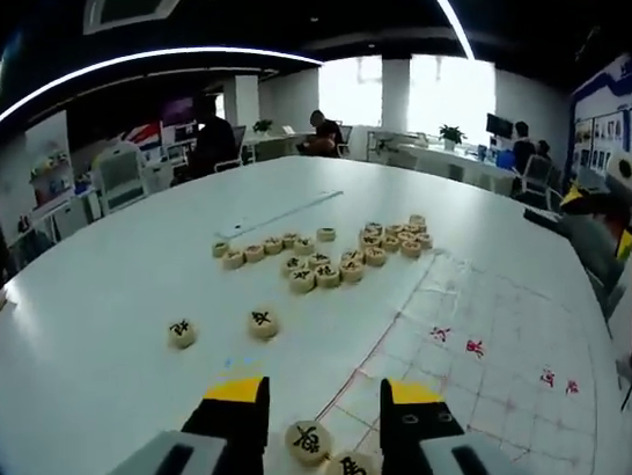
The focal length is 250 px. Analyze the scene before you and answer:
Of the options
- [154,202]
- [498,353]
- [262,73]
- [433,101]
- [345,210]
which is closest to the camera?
[498,353]

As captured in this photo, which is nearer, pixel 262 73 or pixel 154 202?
pixel 154 202

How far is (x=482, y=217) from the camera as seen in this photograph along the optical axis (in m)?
0.444

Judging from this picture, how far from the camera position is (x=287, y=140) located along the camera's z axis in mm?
4257

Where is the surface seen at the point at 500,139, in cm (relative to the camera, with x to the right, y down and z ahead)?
(319.0, -184.9, 313.4)

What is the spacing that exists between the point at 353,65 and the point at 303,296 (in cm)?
577.5

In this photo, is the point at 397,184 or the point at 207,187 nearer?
the point at 397,184

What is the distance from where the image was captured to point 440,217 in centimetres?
42.9

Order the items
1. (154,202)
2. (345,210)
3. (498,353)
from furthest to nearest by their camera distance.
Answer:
1. (154,202)
2. (345,210)
3. (498,353)

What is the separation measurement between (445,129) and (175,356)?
3.351 metres

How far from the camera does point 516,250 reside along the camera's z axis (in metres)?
0.315

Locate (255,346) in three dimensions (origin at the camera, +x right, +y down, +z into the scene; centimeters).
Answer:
(-5.0, 8.7, 17.9)

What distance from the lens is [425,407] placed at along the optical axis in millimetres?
63

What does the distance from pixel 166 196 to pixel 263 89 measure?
22.603ft

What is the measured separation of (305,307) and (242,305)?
0.063 meters

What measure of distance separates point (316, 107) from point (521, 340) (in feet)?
19.911

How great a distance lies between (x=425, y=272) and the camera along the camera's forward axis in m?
0.267

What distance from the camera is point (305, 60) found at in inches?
177.98

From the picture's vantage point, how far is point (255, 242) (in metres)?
0.346

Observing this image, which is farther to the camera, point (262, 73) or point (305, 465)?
point (262, 73)

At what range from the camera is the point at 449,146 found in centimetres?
263.2

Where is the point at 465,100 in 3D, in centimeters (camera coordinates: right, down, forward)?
(267.0, -260.5, 331.8)

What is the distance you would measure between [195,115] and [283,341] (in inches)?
125.73
